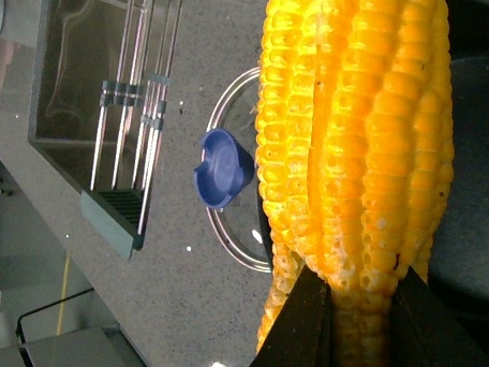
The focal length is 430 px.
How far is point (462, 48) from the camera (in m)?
0.23
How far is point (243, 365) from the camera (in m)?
0.38
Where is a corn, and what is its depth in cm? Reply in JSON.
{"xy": [355, 152], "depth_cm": 8.2}
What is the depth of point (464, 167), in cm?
23.7
